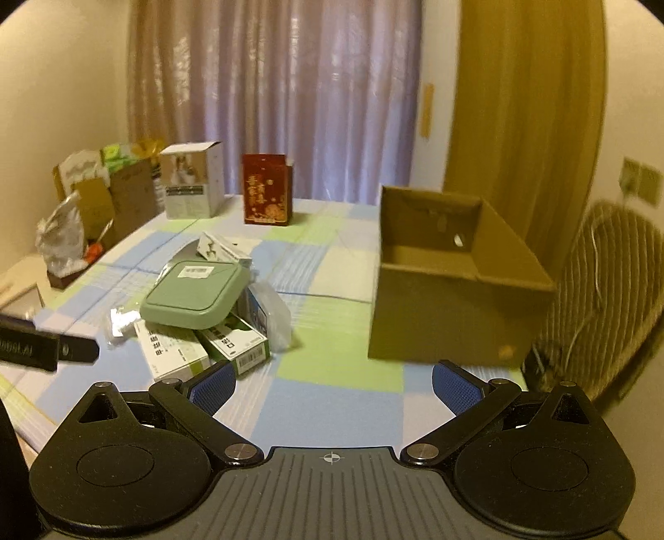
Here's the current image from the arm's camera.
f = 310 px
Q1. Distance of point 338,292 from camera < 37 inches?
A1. Yes

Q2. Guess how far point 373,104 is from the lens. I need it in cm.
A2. 141.2 centimeters

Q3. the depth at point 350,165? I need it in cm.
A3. 162.9 centimeters

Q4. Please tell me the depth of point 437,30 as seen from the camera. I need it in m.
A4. 0.797 meters

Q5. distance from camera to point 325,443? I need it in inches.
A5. 10.8 inches

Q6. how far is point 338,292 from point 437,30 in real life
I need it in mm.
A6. 1066 millimeters

